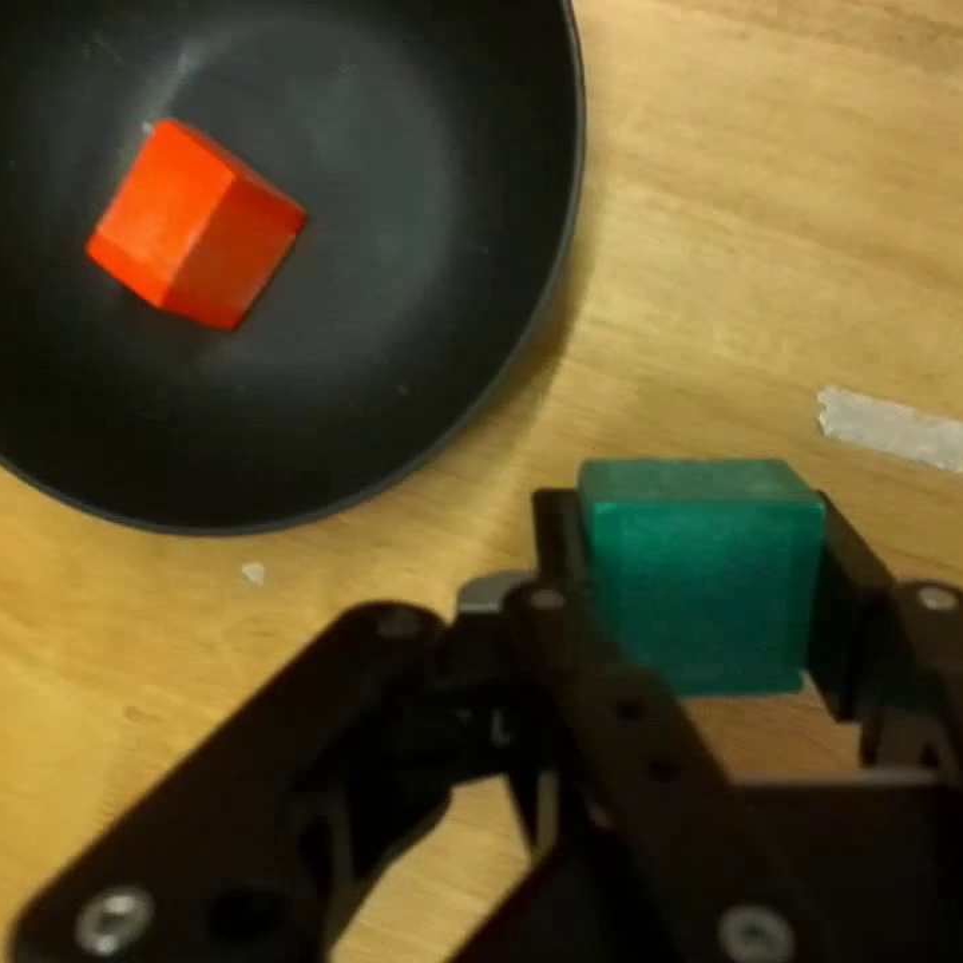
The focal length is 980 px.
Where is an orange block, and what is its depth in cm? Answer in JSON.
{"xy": [189, 221], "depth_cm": 23.4}
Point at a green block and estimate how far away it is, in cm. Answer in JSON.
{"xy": [701, 590], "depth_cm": 15.0}
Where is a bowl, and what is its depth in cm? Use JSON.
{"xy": [376, 336], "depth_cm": 26.8}
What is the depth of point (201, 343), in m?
0.27
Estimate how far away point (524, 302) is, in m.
0.21
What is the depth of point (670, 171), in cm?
25.9
